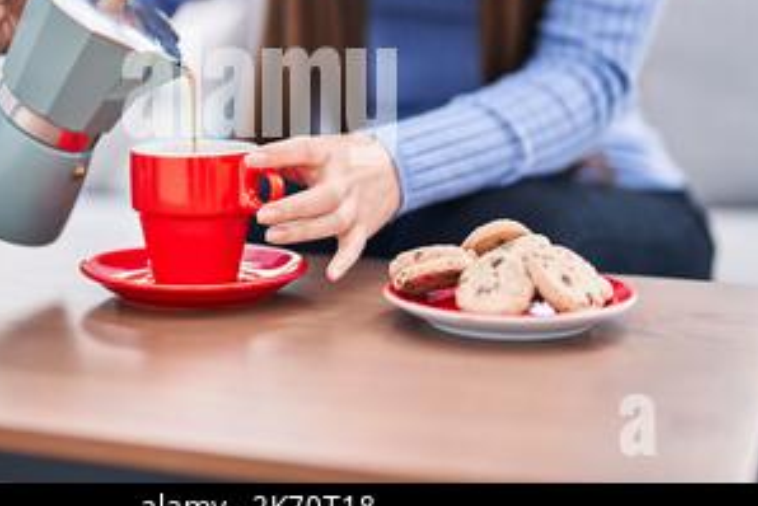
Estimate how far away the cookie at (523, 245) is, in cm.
91.0
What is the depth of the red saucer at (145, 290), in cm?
96.0
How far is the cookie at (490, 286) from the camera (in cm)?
86.8
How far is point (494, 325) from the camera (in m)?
0.85
